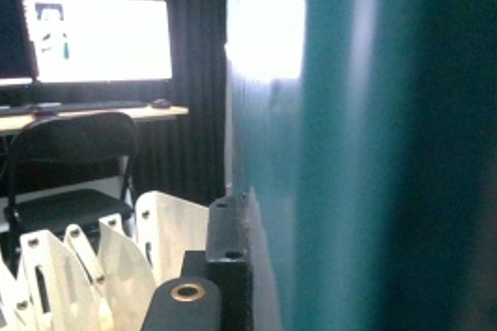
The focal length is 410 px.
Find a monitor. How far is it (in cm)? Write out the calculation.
Location: (98, 36)
Opposite edges: (28, 36), (169, 36)
Span in the image = 169 − 28 = 141 px
Real span ≈ 59.5 cm
Depth = focal length × real span / span in the image = 410 × 59.5 / 141 = 173.0 cm
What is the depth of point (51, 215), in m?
1.34
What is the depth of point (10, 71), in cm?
154.2
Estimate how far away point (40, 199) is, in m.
1.50
